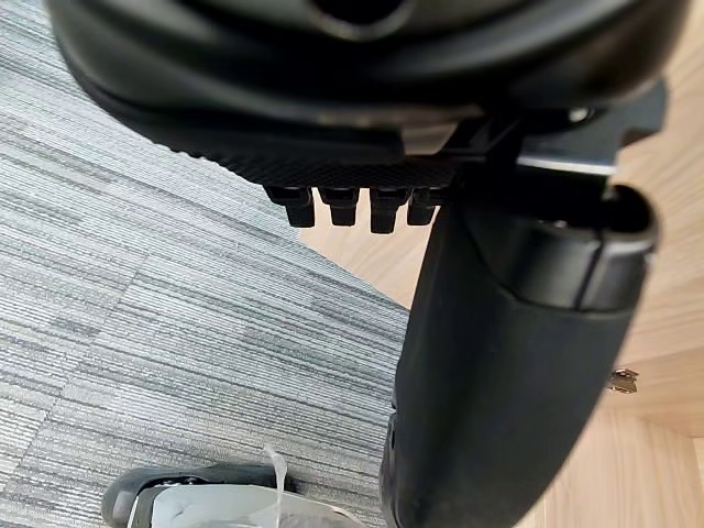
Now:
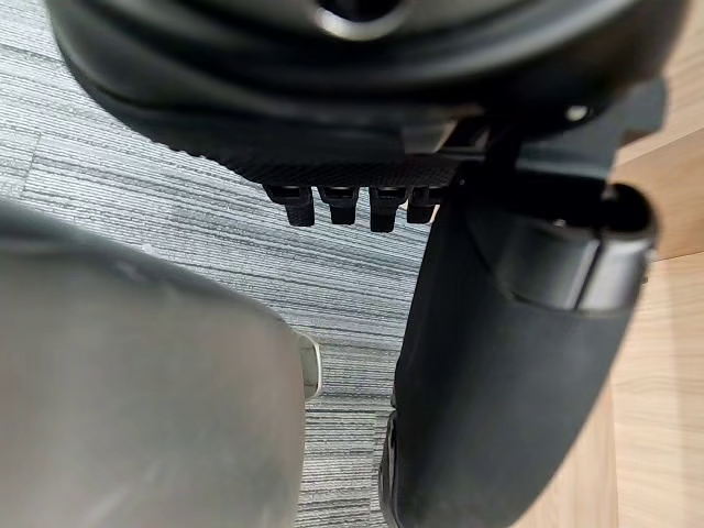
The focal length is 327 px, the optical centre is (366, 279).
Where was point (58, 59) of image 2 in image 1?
[179, 195]
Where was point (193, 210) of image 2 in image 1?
[262, 332]
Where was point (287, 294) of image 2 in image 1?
[337, 429]
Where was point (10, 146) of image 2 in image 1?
[119, 263]
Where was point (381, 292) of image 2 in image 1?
hidden
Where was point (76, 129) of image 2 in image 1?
[180, 253]
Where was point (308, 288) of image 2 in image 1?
[359, 425]
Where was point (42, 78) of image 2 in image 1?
[162, 208]
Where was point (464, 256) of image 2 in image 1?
on the gripper
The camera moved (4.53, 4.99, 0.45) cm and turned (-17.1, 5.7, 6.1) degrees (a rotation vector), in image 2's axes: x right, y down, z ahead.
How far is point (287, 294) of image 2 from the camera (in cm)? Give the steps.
In image 1: (337, 429)
Lens distortion: small
Without the rotation = (337, 429) rotated by (17.1, -5.7, -6.1) degrees = (318, 327)
Parallax in y = 327 - 294 = 33 px
Pixels from centre = 327 - 279 = 48 px
Depth = (focal length · move down - pixels from centre · move ahead) / parallax = (327 · 4.99 - 48 · 0.45) / 33 = (1631.73 - 21.6) / 33 = 1610.13 / 33 = 48.8 cm
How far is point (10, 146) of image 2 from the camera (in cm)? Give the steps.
In image 1: (119, 263)
Lens distortion: too large to triangulate
Depth ≈ 38.1 cm
